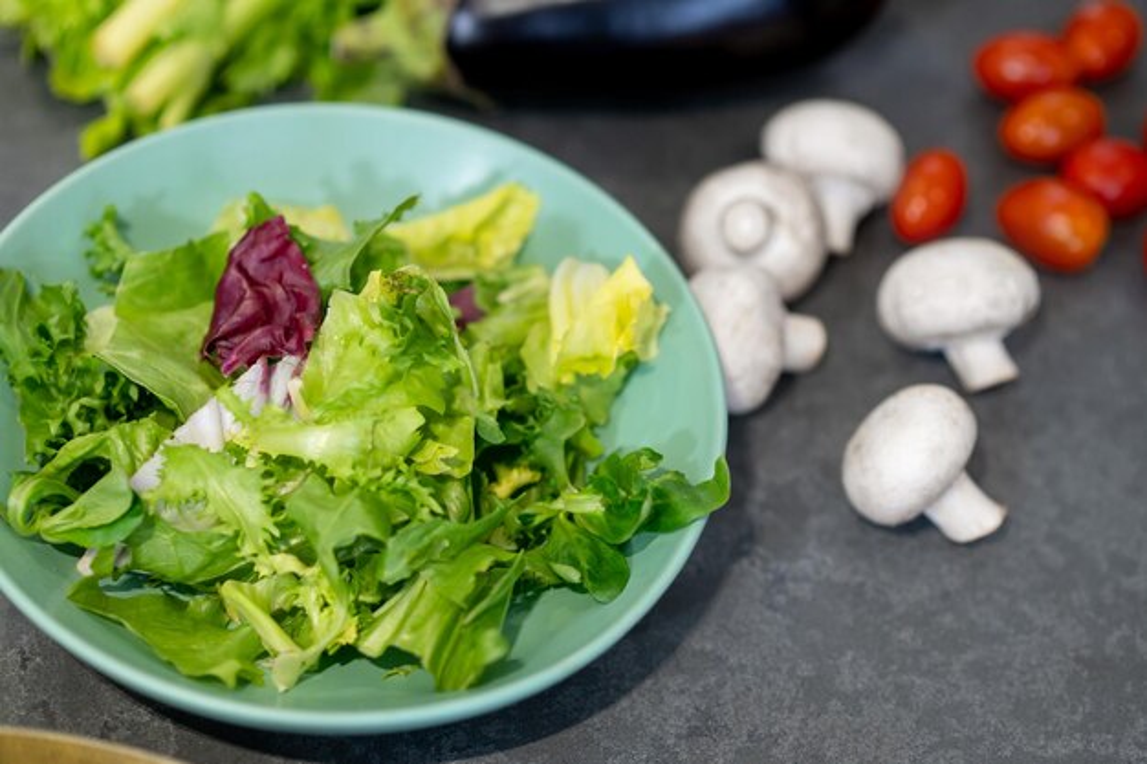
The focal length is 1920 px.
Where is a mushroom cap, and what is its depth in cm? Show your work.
Location: (955, 292)
Opposite edges: (876, 306), (1037, 279)
Span in the image = sqrt((1037 - 876)**2 + (306 - 279)**2) = 163 px
Actual span ~ 5.0 cm
Distance = focal length * actual span / span in the image = 1920 * 5.0 / 163 = 58.9 cm
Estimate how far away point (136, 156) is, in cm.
55.9
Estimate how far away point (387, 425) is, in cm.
47.4
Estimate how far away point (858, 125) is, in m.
0.64
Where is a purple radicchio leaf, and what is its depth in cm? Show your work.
Location: (262, 301)
Opposite edges: (240, 369), (284, 220)
Span in the image = sqrt((284 - 240)**2 + (369 - 220)**2) = 155 px
Actual span ~ 4.1 cm
Distance = focal length * actual span / span in the image = 1920 * 4.1 / 155 = 50.8 cm
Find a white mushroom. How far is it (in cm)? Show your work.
Location: (920, 464)
Opposite edges: (874, 409), (977, 537)
Span in the image = sqrt((977 - 874)**2 + (537 - 409)**2) = 164 px
Actual span ~ 4.7 cm
Distance = focal length * actual span / span in the image = 1920 * 4.7 / 164 = 55.0 cm
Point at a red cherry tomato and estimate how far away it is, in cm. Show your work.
Location: (1054, 224)
Opposite edges: (1001, 196), (1102, 248)
Span in the image = sqrt((1102 - 1001)**2 + (248 - 196)**2) = 114 px
Actual span ~ 3.7 cm
Distance = focal length * actual span / span in the image = 1920 * 3.7 / 114 = 62.3 cm
